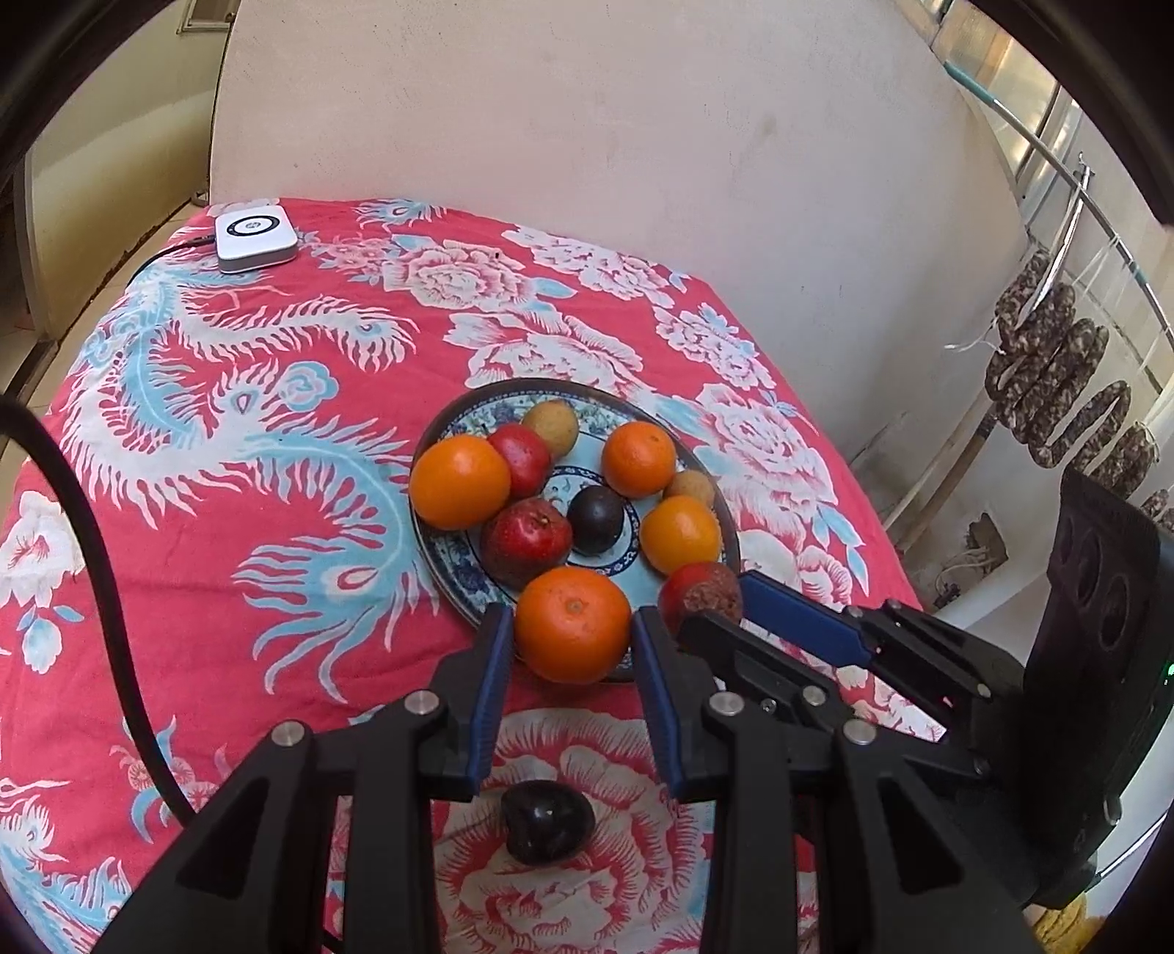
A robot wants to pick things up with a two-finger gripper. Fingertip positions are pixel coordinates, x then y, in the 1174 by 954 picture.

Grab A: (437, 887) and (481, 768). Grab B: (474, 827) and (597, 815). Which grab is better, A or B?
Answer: B

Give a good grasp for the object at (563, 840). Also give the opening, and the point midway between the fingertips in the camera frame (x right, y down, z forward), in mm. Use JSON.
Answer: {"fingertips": [[520, 895], [555, 751]], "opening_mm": 51, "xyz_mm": [-9, 99, 112]}

